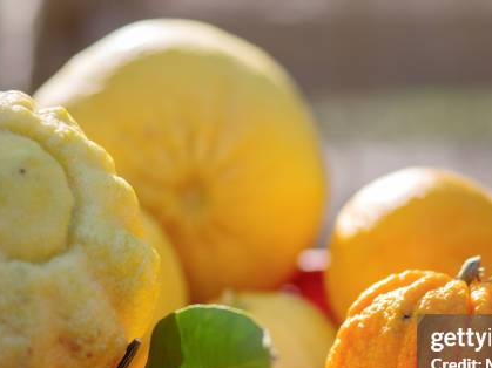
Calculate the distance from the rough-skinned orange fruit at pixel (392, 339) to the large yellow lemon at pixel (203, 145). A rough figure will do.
7 inches

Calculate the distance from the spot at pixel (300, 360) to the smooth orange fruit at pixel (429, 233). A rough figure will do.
3 inches

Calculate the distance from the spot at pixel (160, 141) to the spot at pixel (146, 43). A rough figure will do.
2 inches

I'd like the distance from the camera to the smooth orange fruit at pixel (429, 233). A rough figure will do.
23 inches

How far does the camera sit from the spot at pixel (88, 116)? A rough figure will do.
25 inches

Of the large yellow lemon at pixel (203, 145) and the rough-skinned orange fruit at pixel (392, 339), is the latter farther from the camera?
no

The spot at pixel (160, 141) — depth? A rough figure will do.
25 inches

